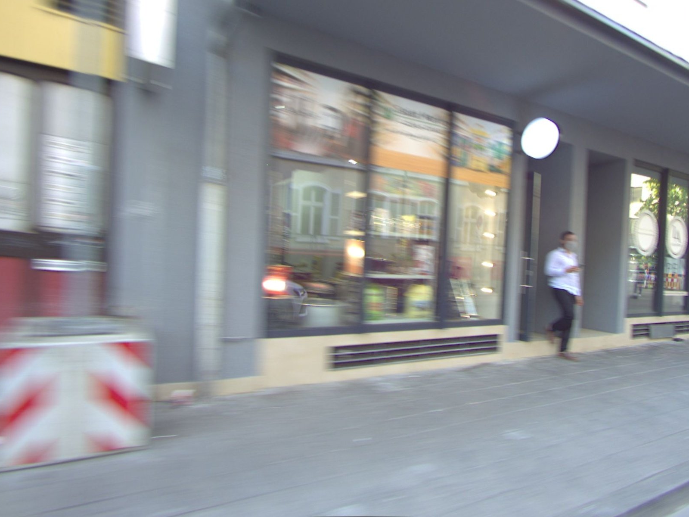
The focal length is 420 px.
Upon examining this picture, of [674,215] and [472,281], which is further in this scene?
[674,215]

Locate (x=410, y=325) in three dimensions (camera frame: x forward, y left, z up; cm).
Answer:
(508, -80, -78)

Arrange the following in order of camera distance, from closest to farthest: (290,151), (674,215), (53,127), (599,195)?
(53,127), (290,151), (599,195), (674,215)

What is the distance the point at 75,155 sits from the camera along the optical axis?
3344 millimetres

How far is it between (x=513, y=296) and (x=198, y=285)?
428 cm

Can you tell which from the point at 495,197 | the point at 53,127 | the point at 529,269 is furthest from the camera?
the point at 529,269

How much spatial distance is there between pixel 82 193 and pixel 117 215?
1.75 ft

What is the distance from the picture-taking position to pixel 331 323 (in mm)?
4955

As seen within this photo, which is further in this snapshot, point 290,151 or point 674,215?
point 674,215

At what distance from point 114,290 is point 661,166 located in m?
9.02

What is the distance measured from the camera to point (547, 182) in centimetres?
669

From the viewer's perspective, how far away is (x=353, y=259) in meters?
4.84

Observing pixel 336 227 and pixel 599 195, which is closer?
pixel 599 195

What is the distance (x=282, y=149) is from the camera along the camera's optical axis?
14.0 feet

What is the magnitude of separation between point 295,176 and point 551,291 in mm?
9526

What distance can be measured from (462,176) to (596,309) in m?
4.01

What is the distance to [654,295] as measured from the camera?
7707 mm

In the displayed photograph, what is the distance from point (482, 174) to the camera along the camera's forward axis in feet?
18.3

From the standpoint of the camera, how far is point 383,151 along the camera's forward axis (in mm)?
4838

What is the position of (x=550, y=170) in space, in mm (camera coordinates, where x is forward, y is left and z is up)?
(6644, -3307, 1346)

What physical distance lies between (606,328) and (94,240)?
24.9ft

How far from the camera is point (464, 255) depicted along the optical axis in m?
6.54

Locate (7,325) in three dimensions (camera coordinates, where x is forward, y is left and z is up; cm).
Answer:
(310, 237, -45)
